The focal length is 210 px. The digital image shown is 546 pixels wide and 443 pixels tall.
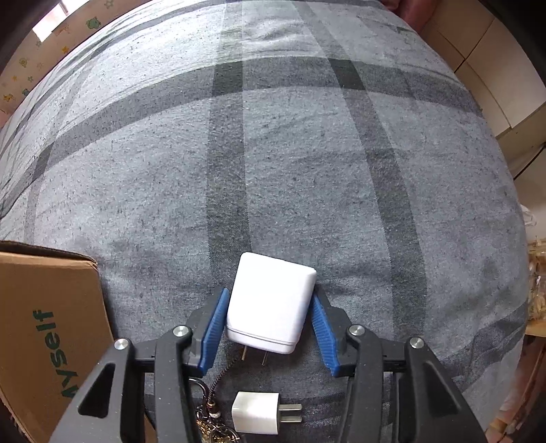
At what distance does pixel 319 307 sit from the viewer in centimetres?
9.8

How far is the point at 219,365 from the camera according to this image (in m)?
0.120

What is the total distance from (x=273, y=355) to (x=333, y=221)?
0.095 m

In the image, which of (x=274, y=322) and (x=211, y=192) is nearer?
(x=274, y=322)

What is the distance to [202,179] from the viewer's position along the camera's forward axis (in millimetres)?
139

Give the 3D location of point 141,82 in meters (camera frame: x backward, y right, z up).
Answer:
(-0.162, -0.149, 0.180)

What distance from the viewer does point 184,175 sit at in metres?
0.140

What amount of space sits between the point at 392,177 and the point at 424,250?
5.9 centimetres

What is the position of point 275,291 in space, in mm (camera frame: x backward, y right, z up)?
(-105, 3, -28)

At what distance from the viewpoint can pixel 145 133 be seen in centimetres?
14.8

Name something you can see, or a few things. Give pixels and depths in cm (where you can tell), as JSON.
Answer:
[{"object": "cardboard box", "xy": [44, 324]}, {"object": "keyring", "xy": [208, 409]}, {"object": "small white plug", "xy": [256, 417]}, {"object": "large white charger", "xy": [271, 303], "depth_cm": 10.4}, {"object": "grey plaid bedspread", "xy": [273, 153], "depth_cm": 14.0}]

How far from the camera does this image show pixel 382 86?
149mm

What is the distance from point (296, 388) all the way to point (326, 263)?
0.088 m

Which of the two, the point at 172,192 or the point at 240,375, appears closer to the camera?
the point at 240,375

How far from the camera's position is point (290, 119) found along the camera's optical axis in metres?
0.144

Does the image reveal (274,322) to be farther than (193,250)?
No

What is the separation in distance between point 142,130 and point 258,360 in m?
0.211

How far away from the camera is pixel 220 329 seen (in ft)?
0.308
